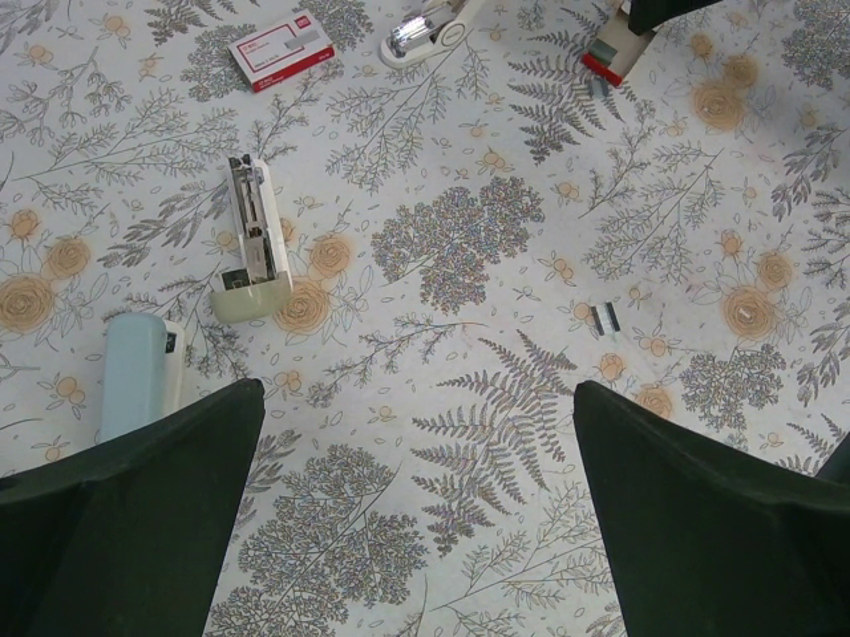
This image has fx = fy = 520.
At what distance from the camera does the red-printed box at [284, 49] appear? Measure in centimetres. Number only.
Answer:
37.8
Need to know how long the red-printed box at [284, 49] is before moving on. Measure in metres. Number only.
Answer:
0.068
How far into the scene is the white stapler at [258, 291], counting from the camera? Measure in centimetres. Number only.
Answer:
28.3
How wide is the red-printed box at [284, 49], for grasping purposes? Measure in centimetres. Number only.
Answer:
3.9
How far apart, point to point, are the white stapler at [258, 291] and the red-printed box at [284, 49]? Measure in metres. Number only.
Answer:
0.209
